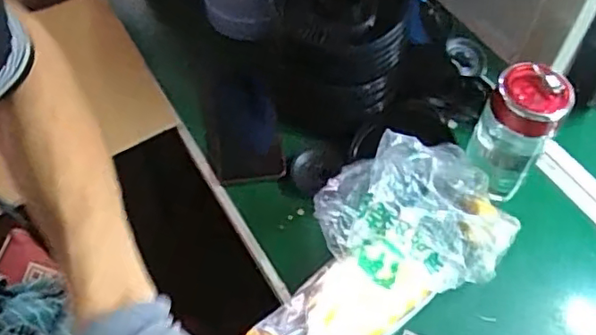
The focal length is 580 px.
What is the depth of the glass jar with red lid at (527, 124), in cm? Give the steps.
Endpoints: (568, 79), (490, 197)
True size ≈ 14.4 cm
Apparent size = √((568 - 490)² + (197 - 79)²) = 141 px
Distance = focal length × true size / apparent size = 580 × 14.4 / 141 = 59.2 cm
